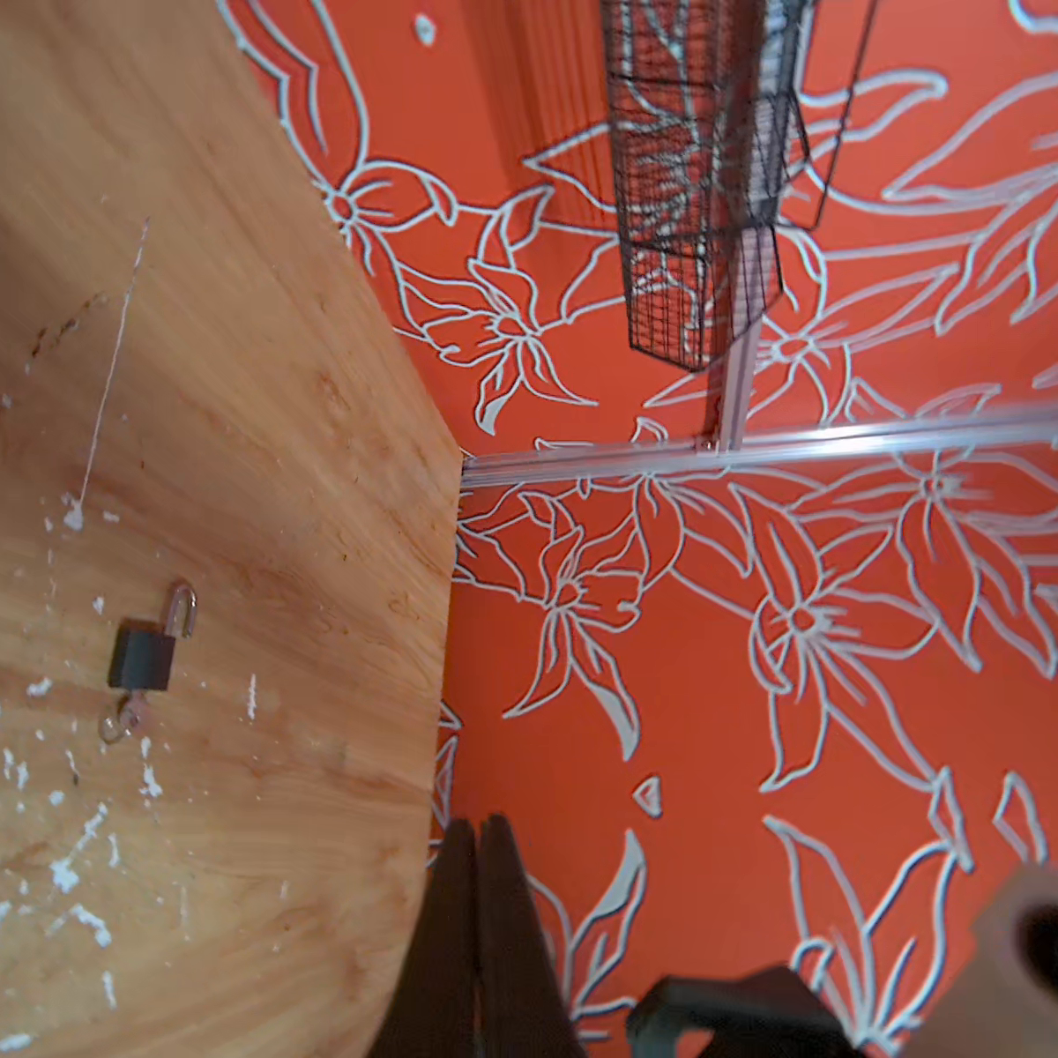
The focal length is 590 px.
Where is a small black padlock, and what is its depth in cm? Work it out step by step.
Position in the image: (144, 651)
Edge pixels: (128, 688), (179, 580)
Size in the image = sqrt((179 - 128)^2 + (688 - 580)^2) = 119 px
True size ≈ 6.5 cm
Depth = focal length * true size / size in the image = 590 * 6.5 / 119 = 32.2 cm
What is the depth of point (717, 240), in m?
0.59
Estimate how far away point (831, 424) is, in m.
0.82
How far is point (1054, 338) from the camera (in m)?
0.66
